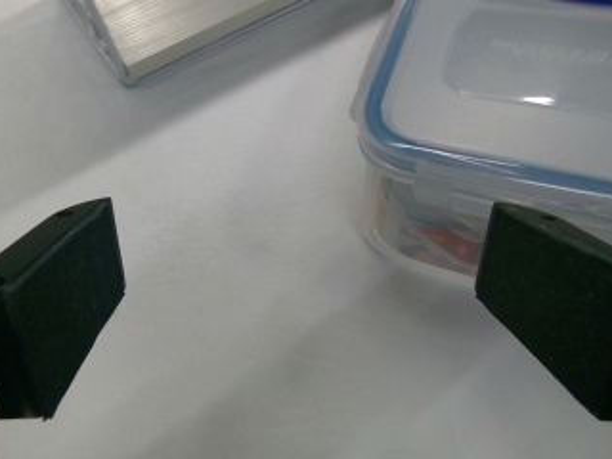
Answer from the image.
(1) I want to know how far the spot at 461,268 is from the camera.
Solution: 16.6 centimetres.
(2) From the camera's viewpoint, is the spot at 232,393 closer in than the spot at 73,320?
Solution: Nope.
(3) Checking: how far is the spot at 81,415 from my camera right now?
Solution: 14.2 centimetres.
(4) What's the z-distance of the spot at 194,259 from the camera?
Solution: 17.5 centimetres.
